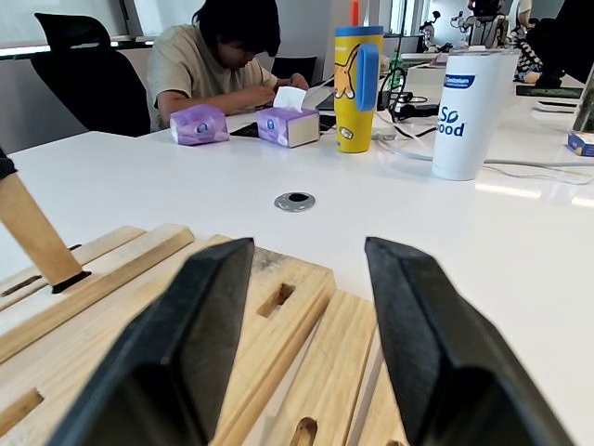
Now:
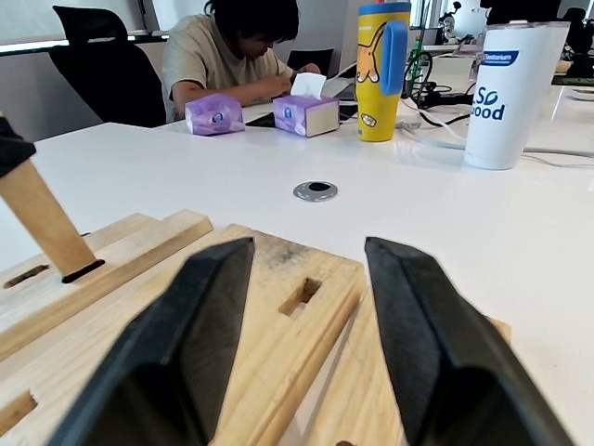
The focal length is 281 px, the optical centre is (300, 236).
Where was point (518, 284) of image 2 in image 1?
[466, 285]
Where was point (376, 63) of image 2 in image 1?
[351, 81]
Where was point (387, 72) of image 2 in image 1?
[361, 90]
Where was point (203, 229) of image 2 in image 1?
[185, 239]
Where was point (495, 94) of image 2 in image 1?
[455, 113]
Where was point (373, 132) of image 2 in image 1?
[351, 144]
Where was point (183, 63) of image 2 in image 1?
[168, 73]
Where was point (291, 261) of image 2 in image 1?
[269, 268]
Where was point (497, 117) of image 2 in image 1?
[458, 134]
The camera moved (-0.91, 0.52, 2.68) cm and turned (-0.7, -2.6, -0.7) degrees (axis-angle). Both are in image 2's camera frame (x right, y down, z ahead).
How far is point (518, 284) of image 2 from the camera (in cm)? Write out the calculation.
In image 1: (466, 285)
Lens distortion: small
Corrected for the turn = (466, 285) rotated by (0.7, 2.6, 0.7) degrees = (483, 285)
Disparity in x = 483 − 518 = -35 px
Pixels from centre = 483 − 300 = 183 px
Depth = (focal length × move right − pixels from centre × move ahead) / disparity = (281 × (-0.91) − 183 × 2.68) / (-35) = (-255.71 − 490.44) / (-35) = -746.15 / (-35) = 21.3 cm
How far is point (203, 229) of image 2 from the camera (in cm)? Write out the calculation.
In image 1: (185, 239)
Lens distortion: small
Corrected for the turn = (185, 239) rotated by (0.7, 2.6, 0.7) degrees = (200, 234)
Disparity in y = 234 − 229 = 5 px, too small to triangulate
Depth ≈ 27.3 cm
